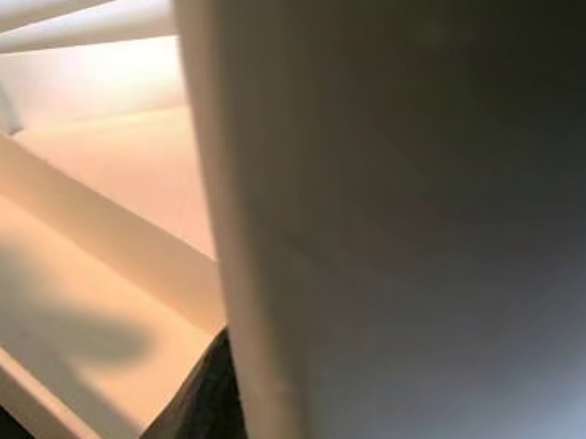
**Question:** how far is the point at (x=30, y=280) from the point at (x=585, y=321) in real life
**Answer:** about 16.0 centimeters

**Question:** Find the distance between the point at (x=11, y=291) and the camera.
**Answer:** about 17.3 centimeters

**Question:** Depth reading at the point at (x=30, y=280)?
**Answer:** about 17.8 centimeters

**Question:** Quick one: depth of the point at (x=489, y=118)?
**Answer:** about 4.3 centimeters

